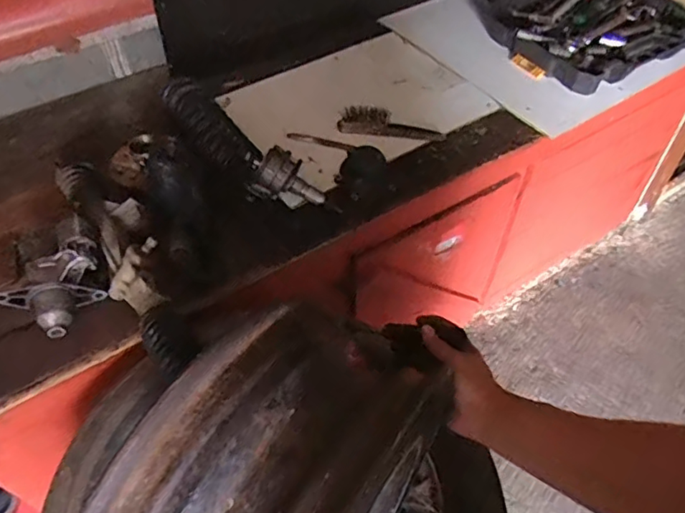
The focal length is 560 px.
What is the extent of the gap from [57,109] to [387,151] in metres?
0.666

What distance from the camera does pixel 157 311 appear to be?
763 millimetres

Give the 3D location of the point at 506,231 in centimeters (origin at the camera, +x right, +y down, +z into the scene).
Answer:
(42.3, -6.6, 143.6)

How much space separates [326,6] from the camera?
134.2 centimetres

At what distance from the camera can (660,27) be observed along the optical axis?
1.248 m

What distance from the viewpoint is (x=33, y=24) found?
0.978 meters

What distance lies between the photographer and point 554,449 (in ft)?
1.614

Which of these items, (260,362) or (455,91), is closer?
(260,362)

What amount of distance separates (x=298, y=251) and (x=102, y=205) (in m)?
0.329

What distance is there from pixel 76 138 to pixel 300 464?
0.928 m

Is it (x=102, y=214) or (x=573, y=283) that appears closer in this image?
(x=102, y=214)

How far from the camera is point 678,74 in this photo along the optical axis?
49.83 inches

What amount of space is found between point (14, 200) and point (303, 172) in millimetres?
523

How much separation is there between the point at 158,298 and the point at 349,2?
0.916 m

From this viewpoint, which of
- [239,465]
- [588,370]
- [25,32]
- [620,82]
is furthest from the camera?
[588,370]

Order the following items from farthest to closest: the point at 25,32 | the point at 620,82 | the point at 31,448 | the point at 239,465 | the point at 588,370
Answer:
1. the point at 588,370
2. the point at 620,82
3. the point at 25,32
4. the point at 31,448
5. the point at 239,465

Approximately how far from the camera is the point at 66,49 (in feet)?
3.522

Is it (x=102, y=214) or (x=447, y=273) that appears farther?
(x=447, y=273)

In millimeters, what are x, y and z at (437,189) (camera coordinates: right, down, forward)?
(185, -130, 1075)

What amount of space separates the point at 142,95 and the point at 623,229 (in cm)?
148.9

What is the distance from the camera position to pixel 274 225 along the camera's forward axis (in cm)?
94.5

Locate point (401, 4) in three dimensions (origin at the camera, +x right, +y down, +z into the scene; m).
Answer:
(0.142, -0.608, 1.343)

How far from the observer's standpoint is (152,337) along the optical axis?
75.0 centimetres
